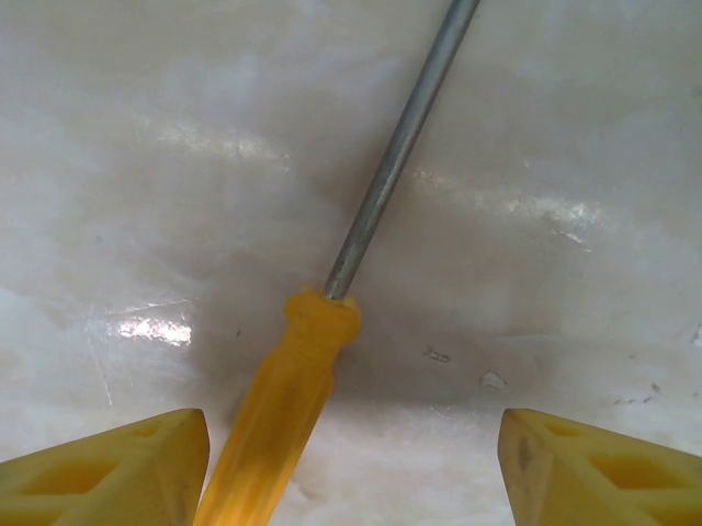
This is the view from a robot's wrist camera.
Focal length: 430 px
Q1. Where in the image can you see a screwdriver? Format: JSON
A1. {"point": [287, 384]}

